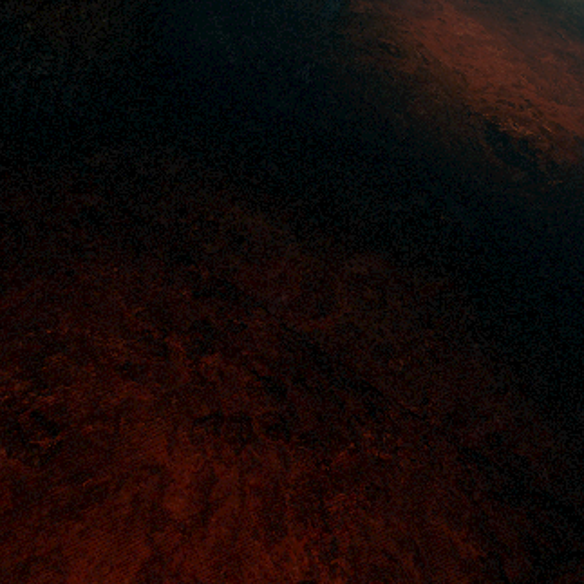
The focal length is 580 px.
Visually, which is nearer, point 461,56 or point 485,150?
point 485,150

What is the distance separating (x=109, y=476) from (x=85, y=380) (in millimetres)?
556

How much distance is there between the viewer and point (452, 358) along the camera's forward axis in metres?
3.96

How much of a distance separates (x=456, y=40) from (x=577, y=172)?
10.3ft

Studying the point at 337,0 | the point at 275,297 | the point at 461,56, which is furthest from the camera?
the point at 461,56

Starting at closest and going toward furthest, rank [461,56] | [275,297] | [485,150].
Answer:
[275,297]
[485,150]
[461,56]

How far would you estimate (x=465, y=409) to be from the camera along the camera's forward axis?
12.3 feet

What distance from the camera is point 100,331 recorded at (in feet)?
11.1

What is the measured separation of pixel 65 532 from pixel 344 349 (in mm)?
1872

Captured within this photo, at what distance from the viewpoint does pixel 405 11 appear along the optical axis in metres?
8.41

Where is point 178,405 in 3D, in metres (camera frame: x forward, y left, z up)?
(3.24, 0.59, -0.59)

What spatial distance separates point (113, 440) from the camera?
3.08m

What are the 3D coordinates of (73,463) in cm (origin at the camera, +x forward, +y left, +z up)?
(297, 102, -80)

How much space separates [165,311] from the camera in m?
3.60

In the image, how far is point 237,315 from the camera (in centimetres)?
377

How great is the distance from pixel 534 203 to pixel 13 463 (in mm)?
5179

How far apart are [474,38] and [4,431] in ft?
27.4

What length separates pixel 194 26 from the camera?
582cm

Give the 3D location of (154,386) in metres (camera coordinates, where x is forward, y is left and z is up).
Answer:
(3.29, 0.72, -0.49)

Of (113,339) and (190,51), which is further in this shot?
(190,51)

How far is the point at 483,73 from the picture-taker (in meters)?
7.54

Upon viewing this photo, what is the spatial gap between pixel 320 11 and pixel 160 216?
4.62 m

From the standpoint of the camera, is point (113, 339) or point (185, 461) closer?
point (185, 461)
